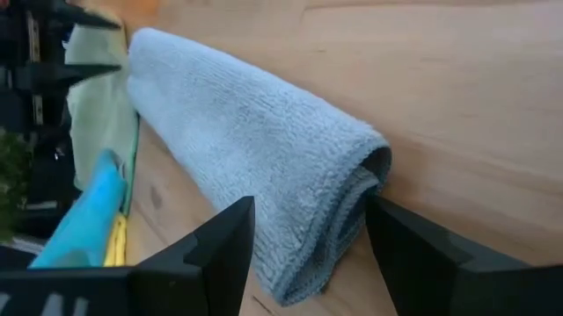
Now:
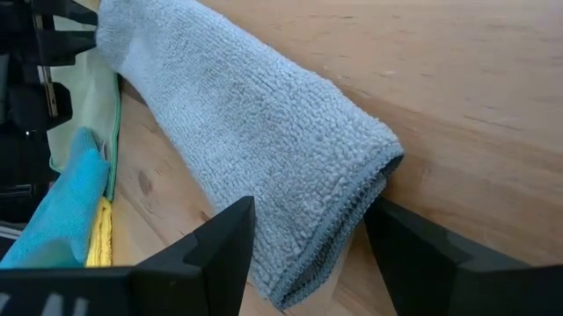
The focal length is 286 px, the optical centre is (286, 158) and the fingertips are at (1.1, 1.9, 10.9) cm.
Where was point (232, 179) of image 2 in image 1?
[238, 190]
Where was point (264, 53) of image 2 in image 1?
[264, 78]
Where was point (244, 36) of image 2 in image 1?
[247, 67]
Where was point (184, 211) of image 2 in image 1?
[189, 223]
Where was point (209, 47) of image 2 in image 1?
[217, 81]
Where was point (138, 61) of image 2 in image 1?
[155, 101]
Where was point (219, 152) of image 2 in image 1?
[227, 168]
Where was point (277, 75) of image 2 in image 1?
[275, 95]
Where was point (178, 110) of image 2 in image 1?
[190, 138]
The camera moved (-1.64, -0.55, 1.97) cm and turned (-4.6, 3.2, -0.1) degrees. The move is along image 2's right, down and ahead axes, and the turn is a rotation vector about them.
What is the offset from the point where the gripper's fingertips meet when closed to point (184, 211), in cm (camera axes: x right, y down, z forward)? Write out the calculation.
In image 1: (189, 223)
Lens distortion: small
With the camera's turn undone = (189, 223) rotated by (4.6, -3.2, 0.1) degrees = (172, 200)
Disparity in x = 172 − 184 = -12 px
Pixels from centre = 172 − 286 = -114 px
Depth = (focal length × move right − pixels from centre × move ahead) ÷ disparity = (286 × (-1.64) − (-114) × 1.97) ÷ (-12) = (-469.04 − (-224.58)) ÷ (-12) = -244.46 ÷ (-12) = 20.4 cm
Right of the camera = (x − centre x) × depth ÷ focal length = (184 − 286) × 20.4 ÷ 286 = -7.3 cm
Down from the camera = (y − centre y) × depth ÷ focal length = (211 − 158) × 20.4 ÷ 286 = 3.8 cm
Offset = (right, down, depth) − fingertips = (-7.3, 3.8, 20.4) − (1.1, 1.9, 10.9) = (-8.4, 1.9, 9.5) cm
If I closed now, would that point be between the fingertips? no
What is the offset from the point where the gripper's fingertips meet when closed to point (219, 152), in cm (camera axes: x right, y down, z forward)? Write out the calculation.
In image 1: (227, 168)
Lens distortion: small
With the camera's turn undone = (227, 168) rotated by (4.6, -3.2, 0.1) degrees = (210, 145)
Disparity in x = 210 − 219 = -9 px, too small to triangulate
Depth by eye ≈ 14.3 cm
Right of the camera = (x − centre x) × depth ÷ focal length = (219 − 286) × 14.3 ÷ 286 = -3.4 cm
Down from the camera = (y − centre y) × depth ÷ focal length = (152 − 158) × 14.3 ÷ 286 = -0.3 cm
Offset = (right, down, depth) − fingertips = (-3.4, -0.3, 14.3) − (1.1, 1.9, 10.9) = (-4.5, -2.2, 3.4) cm
If I closed now, would that point be between the fingertips? no
